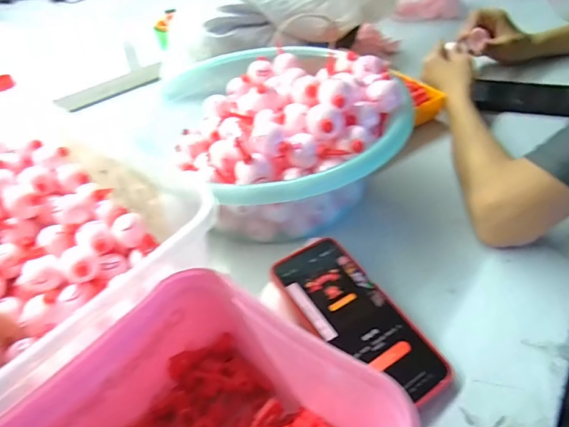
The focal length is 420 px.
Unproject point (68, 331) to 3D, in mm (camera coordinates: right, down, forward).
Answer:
(-130, 71, 251)

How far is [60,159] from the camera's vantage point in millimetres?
483

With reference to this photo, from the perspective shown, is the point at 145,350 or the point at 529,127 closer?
the point at 145,350

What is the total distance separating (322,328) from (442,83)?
42.6 centimetres

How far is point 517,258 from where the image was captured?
420 millimetres

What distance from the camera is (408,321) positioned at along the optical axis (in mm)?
361

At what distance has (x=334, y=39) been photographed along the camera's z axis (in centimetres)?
72.6

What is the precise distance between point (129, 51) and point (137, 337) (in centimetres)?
64.4

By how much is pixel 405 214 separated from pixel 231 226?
0.652 feet

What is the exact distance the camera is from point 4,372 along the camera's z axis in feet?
0.752

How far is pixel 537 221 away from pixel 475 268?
0.232ft

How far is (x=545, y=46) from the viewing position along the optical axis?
0.653m

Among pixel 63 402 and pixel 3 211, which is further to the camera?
pixel 3 211

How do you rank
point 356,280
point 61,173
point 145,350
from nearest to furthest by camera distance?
1. point 145,350
2. point 356,280
3. point 61,173

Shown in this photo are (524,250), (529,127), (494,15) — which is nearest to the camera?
(524,250)

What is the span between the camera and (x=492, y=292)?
39.7 centimetres

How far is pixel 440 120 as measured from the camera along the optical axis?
62.0cm

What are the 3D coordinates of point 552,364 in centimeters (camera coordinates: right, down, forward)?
(21.7, 12.2, 34.2)

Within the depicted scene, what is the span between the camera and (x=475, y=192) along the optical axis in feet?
1.422

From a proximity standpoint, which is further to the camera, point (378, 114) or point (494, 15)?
point (494, 15)

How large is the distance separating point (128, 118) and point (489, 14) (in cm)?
61.3

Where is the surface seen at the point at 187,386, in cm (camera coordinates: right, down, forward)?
(-7.7, 13.7, 33.2)

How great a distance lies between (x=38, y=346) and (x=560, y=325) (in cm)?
39.8
